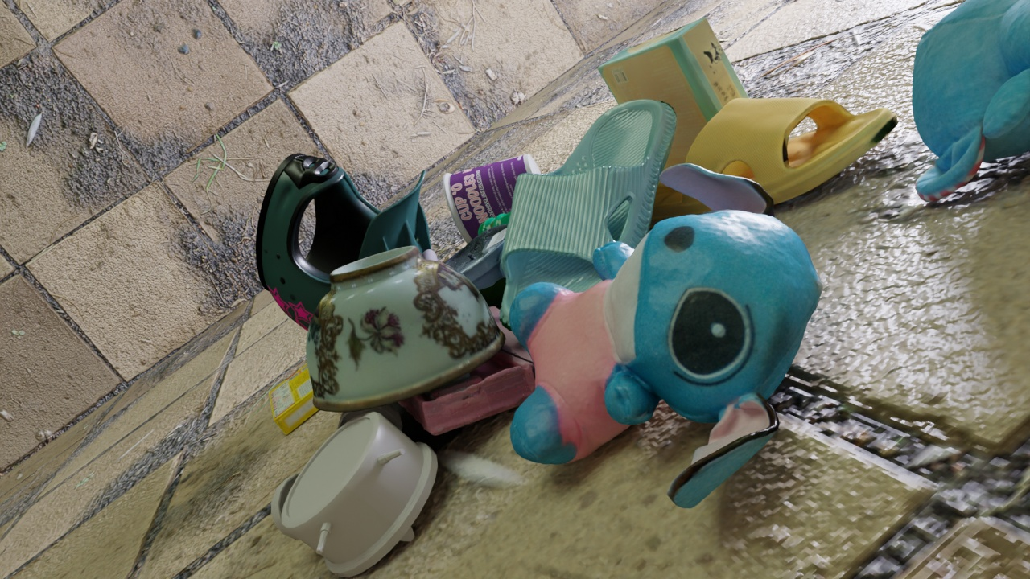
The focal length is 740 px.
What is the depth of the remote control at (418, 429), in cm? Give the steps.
Edge pixels: (394, 405), (461, 431)
Physical span across the line of sight ≈ 6.1 cm
Apparent span = √((461 − 394)² + (431 − 405)²) = 72 px
Distance from the camera = focal length × physical span ÷ apparent span = 740 × 6.1 ÷ 72 = 62.7 cm
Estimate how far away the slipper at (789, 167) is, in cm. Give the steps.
Edge pixels: (653, 222), (895, 116)
Physical span across the line of sight ≈ 22.7 cm
Apparent span = √((895 − 653)² + (222 − 116)²) = 264 px
Distance from the camera = focal length × physical span ÷ apparent span = 740 × 22.7 ÷ 264 = 63.6 cm
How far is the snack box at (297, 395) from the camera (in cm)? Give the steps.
Edge pixels: (304, 364), (285, 434)
Physical span across the line of sight ≈ 9.1 cm
Apparent span = √((304 − 285)² + (434 − 364)²) = 73 px
Distance from the camera = focal length × physical span ÷ apparent span = 740 × 9.1 ÷ 73 = 92.2 cm
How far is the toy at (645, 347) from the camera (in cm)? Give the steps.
Edge pixels: (686, 162), (686, 507)
Physical span across the line of sight ≈ 19.2 cm
Apparent span = 507 − 162 = 345 px
Distance from the camera = focal length × physical span ÷ apparent span = 740 × 19.2 ÷ 345 = 41.2 cm
